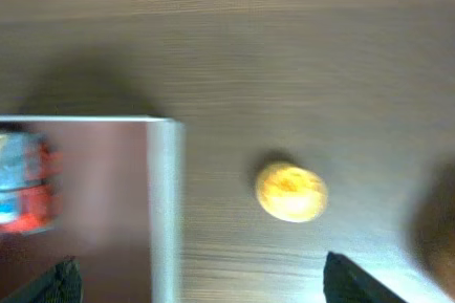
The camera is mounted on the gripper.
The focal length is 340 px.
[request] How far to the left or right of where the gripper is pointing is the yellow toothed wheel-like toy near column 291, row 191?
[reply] right: 9.0 cm
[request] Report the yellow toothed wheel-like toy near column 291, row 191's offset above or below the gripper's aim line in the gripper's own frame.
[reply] down: 9.6 cm
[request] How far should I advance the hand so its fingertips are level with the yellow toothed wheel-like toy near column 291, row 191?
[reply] 20.2 cm
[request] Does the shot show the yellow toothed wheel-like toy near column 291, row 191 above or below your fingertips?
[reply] above
